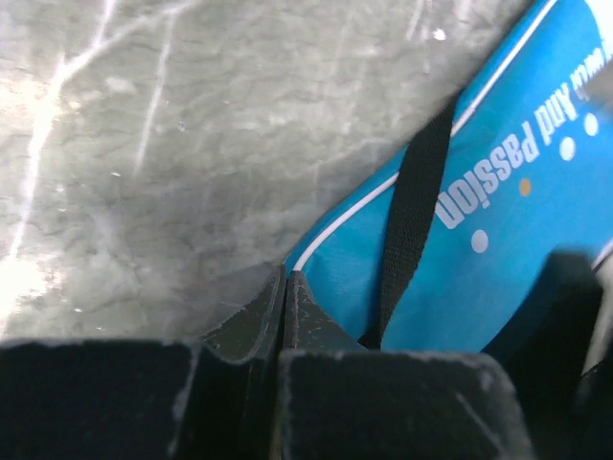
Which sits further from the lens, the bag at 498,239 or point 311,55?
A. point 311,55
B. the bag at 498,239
B
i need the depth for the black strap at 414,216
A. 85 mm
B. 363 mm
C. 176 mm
C
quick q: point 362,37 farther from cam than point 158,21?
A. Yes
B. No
A
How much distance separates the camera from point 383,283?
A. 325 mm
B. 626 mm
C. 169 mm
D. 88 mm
C
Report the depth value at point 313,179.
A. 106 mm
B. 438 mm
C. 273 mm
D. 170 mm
D
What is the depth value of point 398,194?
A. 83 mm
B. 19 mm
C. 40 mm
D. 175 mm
D
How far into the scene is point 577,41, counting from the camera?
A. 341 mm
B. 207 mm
B
